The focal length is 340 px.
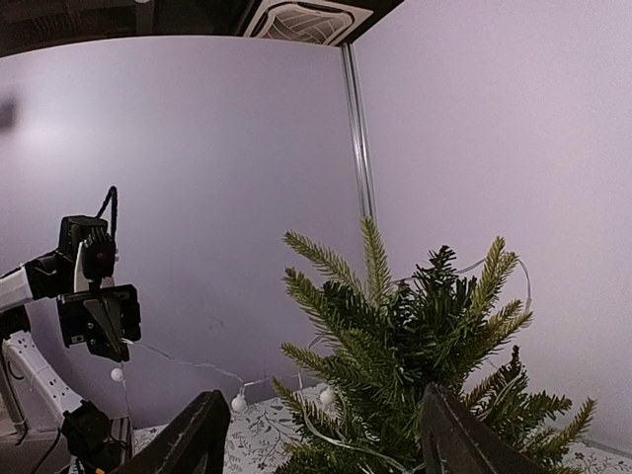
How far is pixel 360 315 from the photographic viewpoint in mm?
236

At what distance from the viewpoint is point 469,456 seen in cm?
6.0

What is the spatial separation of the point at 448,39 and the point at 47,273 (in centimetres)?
82.8

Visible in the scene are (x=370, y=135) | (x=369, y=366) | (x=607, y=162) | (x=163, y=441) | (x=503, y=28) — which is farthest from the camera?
(x=370, y=135)

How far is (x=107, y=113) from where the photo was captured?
2.104ft

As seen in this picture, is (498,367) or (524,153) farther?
(498,367)

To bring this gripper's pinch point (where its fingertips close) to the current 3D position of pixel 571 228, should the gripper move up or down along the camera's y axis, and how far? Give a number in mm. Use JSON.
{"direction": "up", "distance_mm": 64}

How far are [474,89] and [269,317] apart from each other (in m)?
0.704

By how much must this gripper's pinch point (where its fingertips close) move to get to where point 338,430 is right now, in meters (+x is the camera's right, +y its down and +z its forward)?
(0.016, 0.120, 0.171)

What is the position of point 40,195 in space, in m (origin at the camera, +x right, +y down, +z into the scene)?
(-0.623, -0.091, 0.577)

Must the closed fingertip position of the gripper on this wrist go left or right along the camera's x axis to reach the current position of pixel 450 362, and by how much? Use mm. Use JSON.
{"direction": "right", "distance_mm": 76}

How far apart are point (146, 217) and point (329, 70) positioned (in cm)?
63.9

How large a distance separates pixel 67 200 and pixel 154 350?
0.399m

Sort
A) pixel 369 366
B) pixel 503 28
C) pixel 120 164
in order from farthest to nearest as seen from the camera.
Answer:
1. pixel 120 164
2. pixel 503 28
3. pixel 369 366

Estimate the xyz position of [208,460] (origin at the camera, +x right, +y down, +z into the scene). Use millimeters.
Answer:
(-32, 66, 80)

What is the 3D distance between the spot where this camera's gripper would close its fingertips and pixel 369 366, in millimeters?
139

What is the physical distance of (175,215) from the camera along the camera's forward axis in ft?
2.382

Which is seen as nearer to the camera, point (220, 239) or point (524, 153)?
point (524, 153)

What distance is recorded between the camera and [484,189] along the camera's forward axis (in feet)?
1.961

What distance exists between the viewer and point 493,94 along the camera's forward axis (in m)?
0.534

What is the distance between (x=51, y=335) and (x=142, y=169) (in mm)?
448

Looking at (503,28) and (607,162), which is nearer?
(607,162)

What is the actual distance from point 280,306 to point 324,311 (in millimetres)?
640

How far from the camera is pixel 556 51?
398mm

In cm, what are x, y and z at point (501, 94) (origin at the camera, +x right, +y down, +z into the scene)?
(33.6, -25.9, 51.9)

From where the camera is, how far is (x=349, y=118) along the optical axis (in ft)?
3.039

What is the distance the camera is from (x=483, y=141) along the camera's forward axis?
0.579 meters
